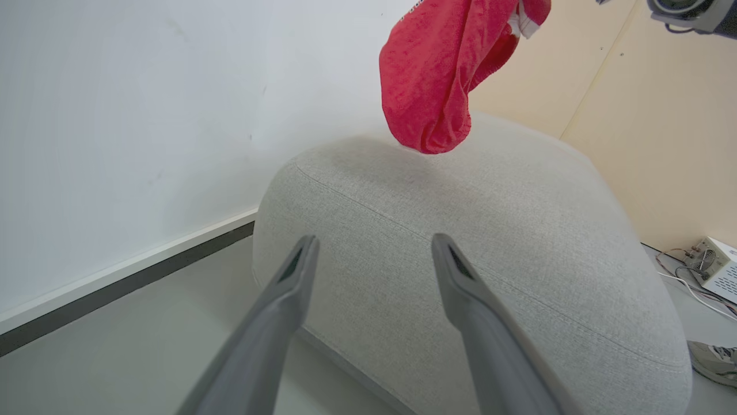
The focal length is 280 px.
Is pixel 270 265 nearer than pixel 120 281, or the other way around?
pixel 270 265

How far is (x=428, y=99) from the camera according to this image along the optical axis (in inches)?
11.59

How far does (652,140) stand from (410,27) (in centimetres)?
153.1

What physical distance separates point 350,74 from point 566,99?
1127 mm

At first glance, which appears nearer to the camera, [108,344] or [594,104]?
[108,344]

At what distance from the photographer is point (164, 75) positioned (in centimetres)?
39.1

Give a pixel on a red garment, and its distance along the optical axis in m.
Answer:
(438,70), 0.279 m

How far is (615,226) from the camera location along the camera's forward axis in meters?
0.384

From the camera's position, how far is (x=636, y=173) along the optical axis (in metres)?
1.267

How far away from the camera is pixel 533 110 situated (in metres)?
1.357

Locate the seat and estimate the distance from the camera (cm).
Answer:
(506, 242), 30.4 cm

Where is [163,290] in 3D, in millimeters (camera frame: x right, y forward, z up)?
(-391, 520, -133)

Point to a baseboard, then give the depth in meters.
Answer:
(112,277), 0.451 meters

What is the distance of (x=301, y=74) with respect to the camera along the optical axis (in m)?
0.606

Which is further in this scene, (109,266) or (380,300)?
(109,266)

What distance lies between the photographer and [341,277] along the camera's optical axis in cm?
33.6

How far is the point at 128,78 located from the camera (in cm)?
35.7

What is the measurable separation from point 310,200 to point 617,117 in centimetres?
154.8

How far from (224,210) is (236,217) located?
44mm

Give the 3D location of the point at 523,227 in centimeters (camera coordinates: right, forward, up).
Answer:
(17.9, 32.4, -0.9)

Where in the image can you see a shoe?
(714, 360)
